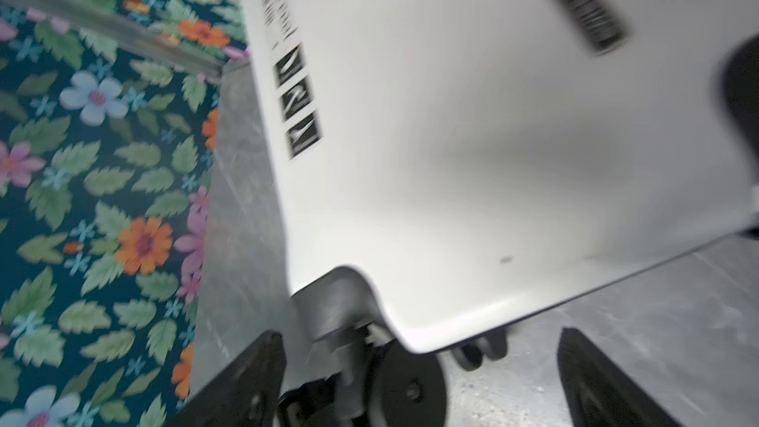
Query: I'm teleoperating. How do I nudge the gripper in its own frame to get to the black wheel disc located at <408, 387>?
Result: 0.3 cm left; 11.2 cm down; 5.2 cm forward.
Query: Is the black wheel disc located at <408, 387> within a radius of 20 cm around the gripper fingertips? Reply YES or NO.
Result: YES.
